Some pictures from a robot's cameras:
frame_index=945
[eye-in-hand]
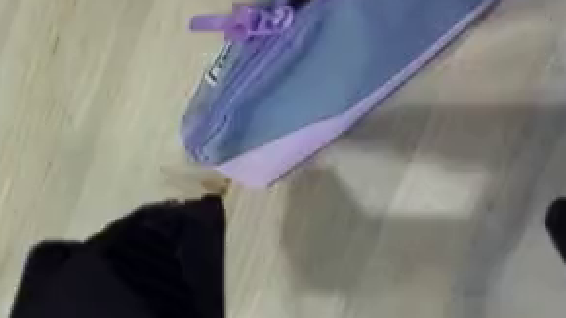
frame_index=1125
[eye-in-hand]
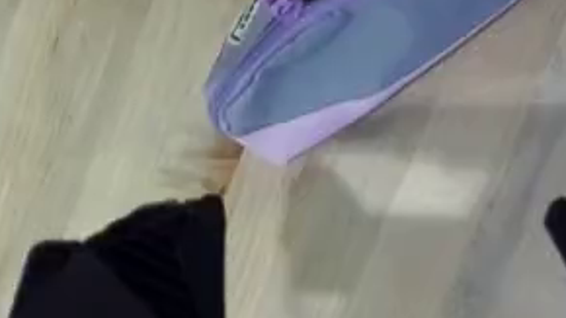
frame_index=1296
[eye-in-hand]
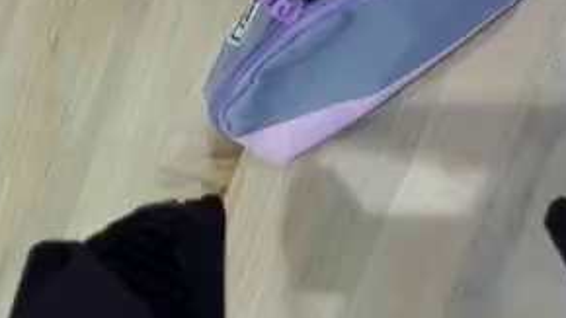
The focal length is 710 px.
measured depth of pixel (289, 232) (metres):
0.413
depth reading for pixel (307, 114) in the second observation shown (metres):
0.370
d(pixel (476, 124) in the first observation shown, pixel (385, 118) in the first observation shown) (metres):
0.048
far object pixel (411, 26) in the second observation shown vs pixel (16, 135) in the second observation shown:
pixel (16, 135) in the second observation shown
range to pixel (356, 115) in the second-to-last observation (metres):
0.384
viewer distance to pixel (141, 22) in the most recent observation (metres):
0.439
